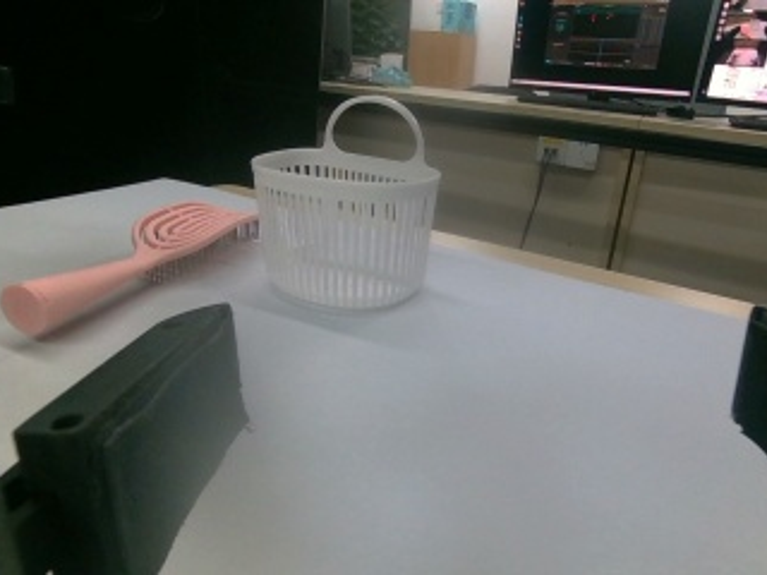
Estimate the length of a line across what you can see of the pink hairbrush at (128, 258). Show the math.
Physical span ≈ 18.7 cm
Edges: (6, 316), (232, 211)
Span in pixels = √((232 - 6)² + (316 - 211)²) = 249 px
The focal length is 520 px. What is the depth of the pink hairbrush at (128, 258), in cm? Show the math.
Distance from the camera = focal length × physical span / span in pixels = 520 × 18.7 / 249 = 39.1 cm
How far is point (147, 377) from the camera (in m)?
0.064
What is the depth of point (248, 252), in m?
0.462
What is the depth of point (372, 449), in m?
0.246
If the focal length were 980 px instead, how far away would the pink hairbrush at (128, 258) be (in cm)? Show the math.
Distance from the camera = focal length × physical span / span in pixels = 980 × 18.7 / 249 = 73.6 cm
